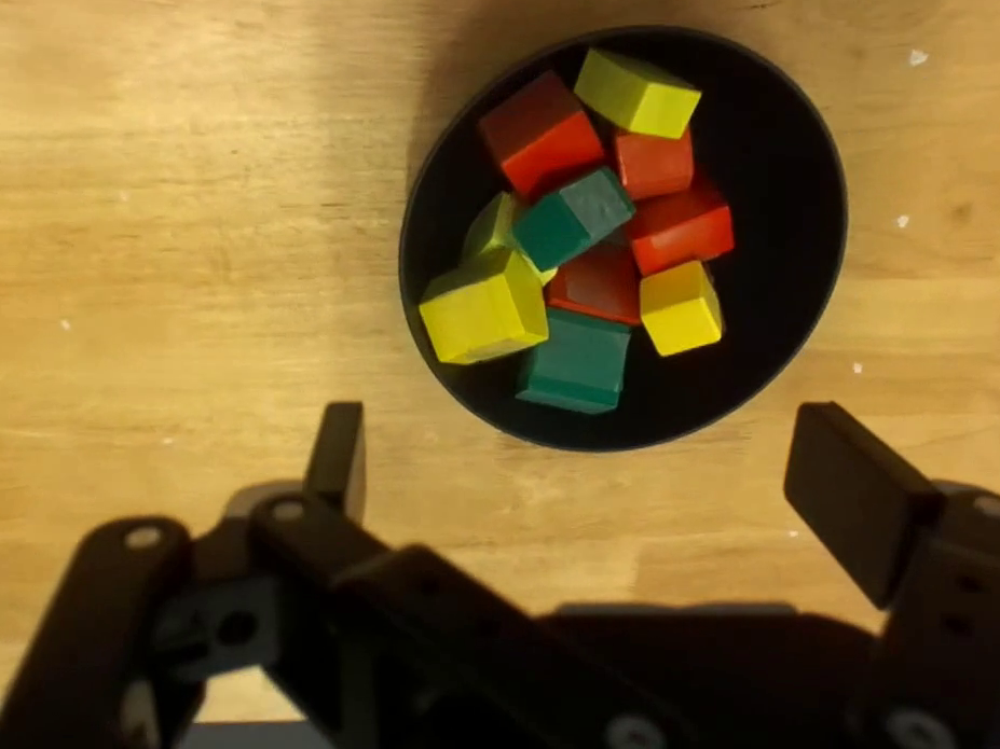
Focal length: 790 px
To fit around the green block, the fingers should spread 2.6 centimeters.
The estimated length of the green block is 4.6 centimeters.
